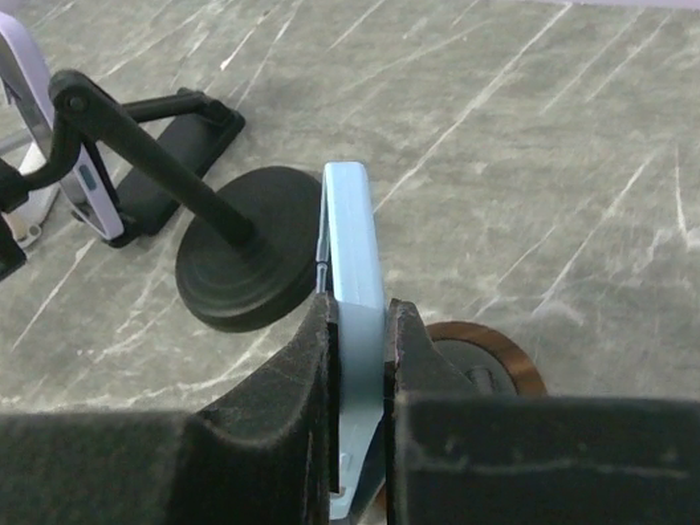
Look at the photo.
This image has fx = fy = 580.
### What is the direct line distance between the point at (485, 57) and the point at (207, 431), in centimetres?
36.4

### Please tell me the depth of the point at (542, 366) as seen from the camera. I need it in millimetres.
255

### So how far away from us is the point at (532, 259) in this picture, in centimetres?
28.1

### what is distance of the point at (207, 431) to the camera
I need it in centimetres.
4.2

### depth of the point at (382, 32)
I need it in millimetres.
422

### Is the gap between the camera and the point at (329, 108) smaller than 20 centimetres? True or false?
False.

